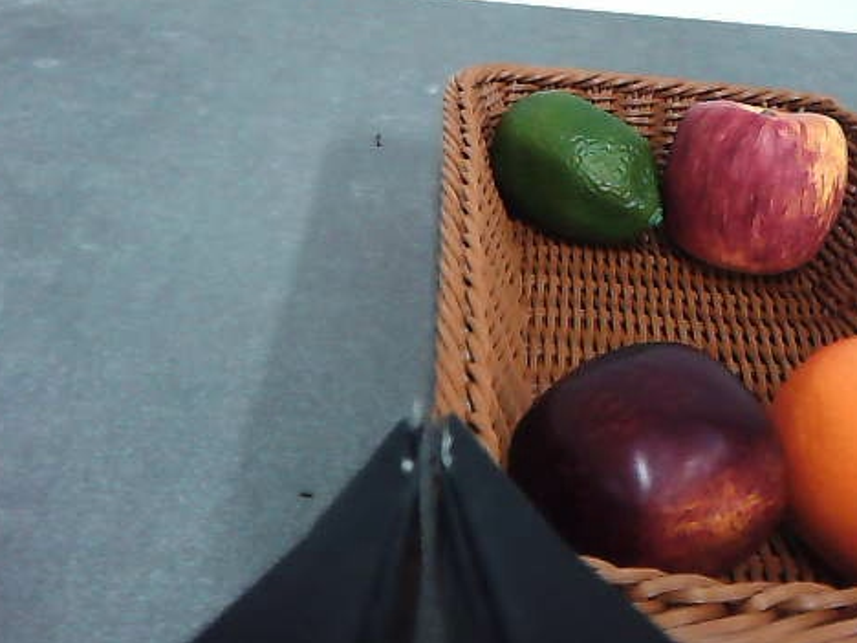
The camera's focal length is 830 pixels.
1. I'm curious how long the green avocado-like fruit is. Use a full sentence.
The longest side of the green avocado-like fruit is approximately 8.2 cm.
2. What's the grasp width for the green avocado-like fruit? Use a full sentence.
The breadth of the green avocado-like fruit is about 5.7 cm.
